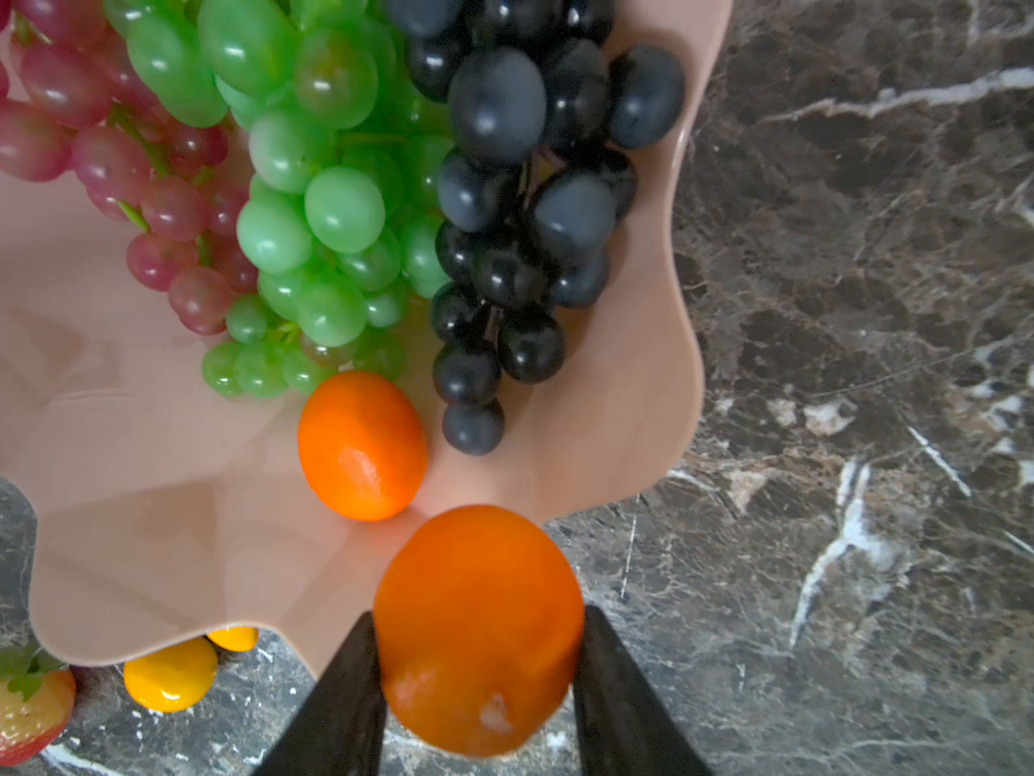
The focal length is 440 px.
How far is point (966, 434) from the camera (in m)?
0.150
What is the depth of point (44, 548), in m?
0.137
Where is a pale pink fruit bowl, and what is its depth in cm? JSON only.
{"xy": [31, 370], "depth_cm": 15.0}
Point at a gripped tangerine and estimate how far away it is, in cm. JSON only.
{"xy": [479, 607], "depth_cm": 8.0}
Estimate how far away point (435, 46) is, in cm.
8.9
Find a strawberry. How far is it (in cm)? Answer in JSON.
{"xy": [19, 704], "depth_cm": 18.6}
